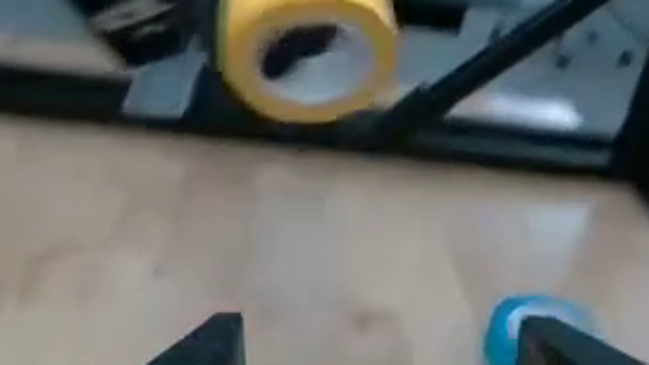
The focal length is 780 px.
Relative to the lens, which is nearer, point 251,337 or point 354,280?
point 251,337

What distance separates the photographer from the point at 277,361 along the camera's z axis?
0.42 metres

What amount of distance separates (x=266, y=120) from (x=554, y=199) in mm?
245

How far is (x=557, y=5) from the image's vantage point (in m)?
0.62

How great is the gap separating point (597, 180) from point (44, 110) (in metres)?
0.47

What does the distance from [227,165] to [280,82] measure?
1.101ft

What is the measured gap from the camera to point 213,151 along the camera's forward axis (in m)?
0.62

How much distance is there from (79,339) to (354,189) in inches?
10.22

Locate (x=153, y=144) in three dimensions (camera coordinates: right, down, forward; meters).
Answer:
(-0.138, -0.030, 0.620)

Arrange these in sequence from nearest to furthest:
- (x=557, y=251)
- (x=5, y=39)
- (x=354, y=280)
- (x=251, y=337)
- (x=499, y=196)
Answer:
(x=251, y=337)
(x=354, y=280)
(x=557, y=251)
(x=499, y=196)
(x=5, y=39)

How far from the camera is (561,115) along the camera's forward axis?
2.518 ft

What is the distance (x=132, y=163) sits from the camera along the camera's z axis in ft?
1.93

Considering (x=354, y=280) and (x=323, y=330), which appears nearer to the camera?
(x=323, y=330)

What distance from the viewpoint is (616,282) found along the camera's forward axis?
0.54m

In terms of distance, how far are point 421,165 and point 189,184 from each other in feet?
0.66

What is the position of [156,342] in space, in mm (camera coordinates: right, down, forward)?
(-93, 88, 423)

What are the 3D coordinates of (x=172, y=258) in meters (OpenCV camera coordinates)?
(-0.097, 0.049, 0.492)

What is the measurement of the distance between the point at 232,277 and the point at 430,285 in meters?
0.13

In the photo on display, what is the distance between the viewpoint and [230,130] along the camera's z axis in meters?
0.64

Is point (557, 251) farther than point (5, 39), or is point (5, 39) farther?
point (5, 39)

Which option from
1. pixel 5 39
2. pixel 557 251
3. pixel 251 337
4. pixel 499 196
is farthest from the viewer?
pixel 5 39

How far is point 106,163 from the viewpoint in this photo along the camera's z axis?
583 mm

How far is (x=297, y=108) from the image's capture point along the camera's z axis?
0.28 meters
